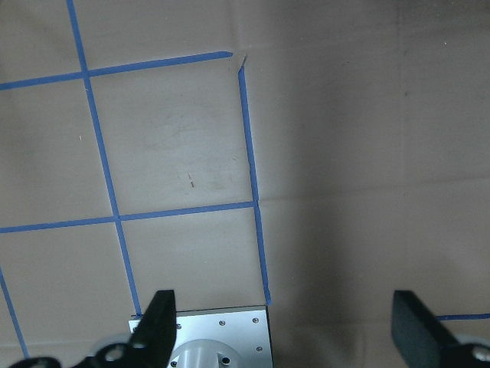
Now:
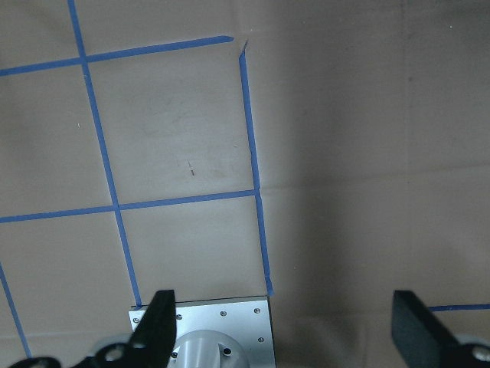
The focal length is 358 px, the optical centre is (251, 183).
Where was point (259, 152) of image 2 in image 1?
[257, 164]
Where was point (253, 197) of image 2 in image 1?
[251, 208]
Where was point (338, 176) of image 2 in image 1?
[335, 188]
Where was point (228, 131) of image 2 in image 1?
[227, 144]
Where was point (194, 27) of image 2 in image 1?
[194, 43]
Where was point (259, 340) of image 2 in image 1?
[257, 349]
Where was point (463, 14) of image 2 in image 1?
[457, 31]
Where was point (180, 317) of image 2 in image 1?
[179, 327]
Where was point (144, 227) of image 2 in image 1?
[144, 237]
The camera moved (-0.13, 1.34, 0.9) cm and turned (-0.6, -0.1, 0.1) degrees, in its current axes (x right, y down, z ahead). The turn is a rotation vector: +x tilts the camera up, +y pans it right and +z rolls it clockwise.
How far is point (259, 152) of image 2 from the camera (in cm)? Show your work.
Match in image 1: (257, 164)
Lens distortion: small
Without the rotation = (257, 164) rotated by (0.6, 0.1, -0.1) degrees = (258, 160)
Parallax in y = 160 - 152 = 8 px, too small to triangulate
Estimated depth ≈ 55.7 cm
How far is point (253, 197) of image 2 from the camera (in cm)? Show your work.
Match in image 1: (251, 208)
Lens distortion: small
Without the rotation = (251, 208) rotated by (0.6, 0.1, -0.1) degrees = (252, 204)
Parallax in y = 204 - 197 = 7 px, too small to triangulate
Estimated depth ≈ 57.6 cm
